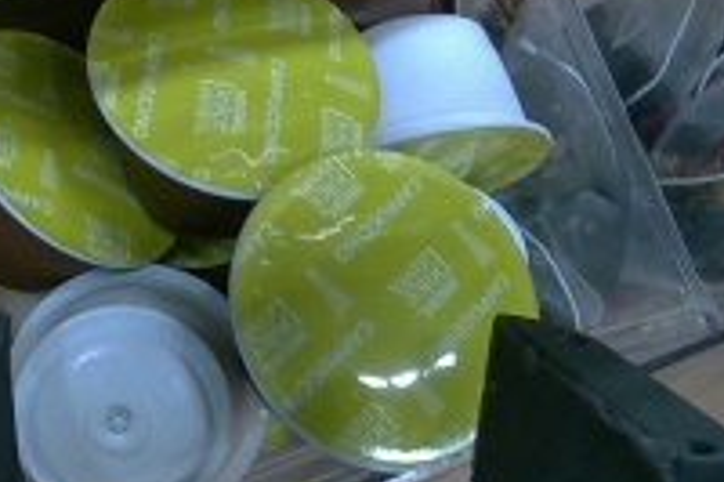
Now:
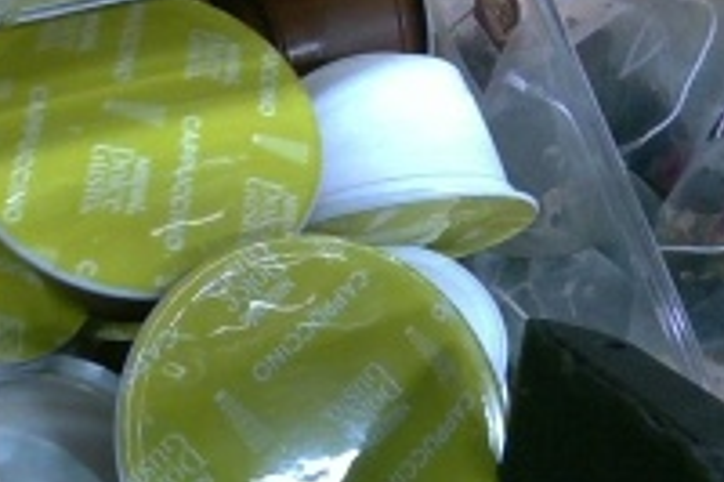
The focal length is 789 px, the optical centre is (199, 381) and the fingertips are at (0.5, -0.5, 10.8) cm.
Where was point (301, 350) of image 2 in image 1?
[373, 239]
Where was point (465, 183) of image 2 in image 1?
[493, 116]
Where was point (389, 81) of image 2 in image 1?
[427, 36]
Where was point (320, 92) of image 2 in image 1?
[374, 45]
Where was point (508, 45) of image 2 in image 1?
[518, 18]
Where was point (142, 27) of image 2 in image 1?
out of view
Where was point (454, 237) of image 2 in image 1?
[481, 172]
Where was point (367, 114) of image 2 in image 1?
[412, 61]
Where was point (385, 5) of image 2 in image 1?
out of view
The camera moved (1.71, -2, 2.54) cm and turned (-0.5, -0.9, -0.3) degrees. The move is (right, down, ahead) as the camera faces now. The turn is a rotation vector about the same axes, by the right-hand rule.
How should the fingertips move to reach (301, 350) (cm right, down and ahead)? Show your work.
Same point in image 1: (373, 239)
Lens distortion: small
With the camera's turn undone = (373, 239) rotated by (0.5, 0.9, 0.3) degrees = (387, 232)
Parallax in y = 232 - 350 = -118 px
Pixels from centre = 232 - 381 = -149 px
Depth = (focal length * move down - pixels from centre * move ahead) / parallax = (789 * (-2) - (-149) * 2.54) / (-118) = (-1578 - (-378.46)) / (-118) = -1199.54 / (-118) = 10.2 cm
Right of the camera = (x - centre x) * depth / focal length = (301 - 199) * 10.2 / 789 = 1.3 cm
Down from the camera = (y - centre y) * depth / focal length = (350 - 381) * 10.2 / 789 = -0.4 cm
Offset = (right, down, depth) - fingertips = (1.3, -0.4, 10.2) - (0.5, -0.5, 10.8) = (0.8, 0.1, -0.6) cm
Between the fingers? yes
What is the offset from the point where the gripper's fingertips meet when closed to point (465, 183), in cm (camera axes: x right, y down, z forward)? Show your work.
Same point in image 1: (493, 116)
Lens distortion: small
With the camera's turn undone = (493, 116) rotated by (0.5, 0.9, 0.3) degrees = (510, 108)
Parallax in y = 108 - 183 = -75 px
Pixels from centre = 108 - 381 = -273 px
Depth = (focal length * move down - pixels from centre * move ahead) / parallax = (789 * (-2) - (-273) * 2.54) / (-75) = (-1578 - (-693.42)) / (-75) = -884.58 / (-75) = 11.8 cm
Right of the camera = (x - centre x) * depth / focal length = (465 - 199) * 11.8 / 789 = 4.0 cm
Down from the camera = (y - centre y) * depth / focal length = (183 - 381) * 11.8 / 789 = -3.0 cm
Offset = (right, down, depth) - fingertips = (4.0, -3.0, 11.8) - (0.5, -0.5, 10.8) = (3.5, -2.5, 1.0) cm
Between the fingers? no
